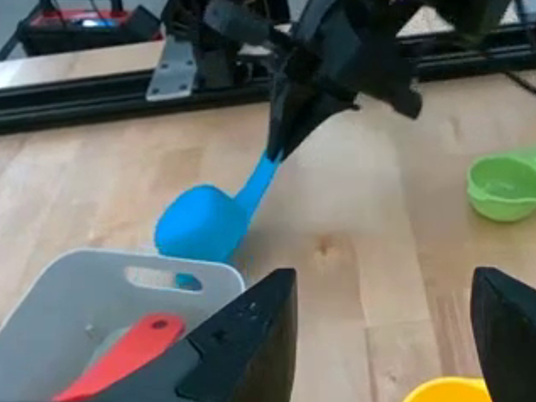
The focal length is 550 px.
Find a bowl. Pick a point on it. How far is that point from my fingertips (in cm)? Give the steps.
Where the fingertips would meet: at (383, 302), depth ≈ 11.0 cm
Bowl: at (196, 218), depth ≈ 39.4 cm
Ahead = object depth - fingertip depth = 39.4 - 11.0 = 28.4 cm
Right of the fingertips ≈ -10.8 cm
Down from the fingertips ≈ -1.1 cm
Distance = √(ahead² + right² + down²) = √(28.4² + (-10.8)² + (-1.1)²) = 30.4 cm
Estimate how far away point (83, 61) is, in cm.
70.0
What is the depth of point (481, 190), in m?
0.42
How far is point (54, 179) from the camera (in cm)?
54.5
